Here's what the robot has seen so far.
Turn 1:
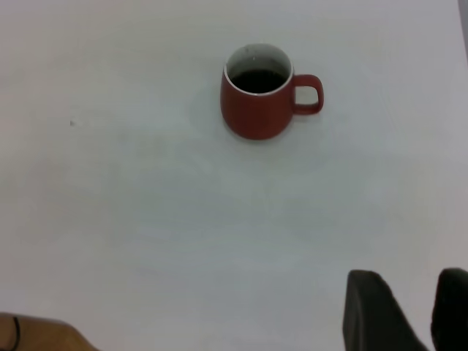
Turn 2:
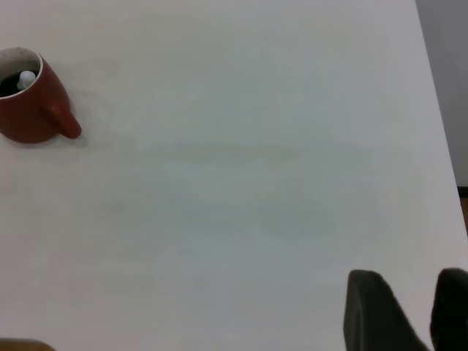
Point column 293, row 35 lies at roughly 662 mm from the camera.
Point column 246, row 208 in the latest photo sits 524 mm from the camera.
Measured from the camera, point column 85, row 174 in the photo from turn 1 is 553 mm away.
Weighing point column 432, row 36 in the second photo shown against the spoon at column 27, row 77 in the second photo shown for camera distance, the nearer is the spoon at column 27, row 77 in the second photo shown.
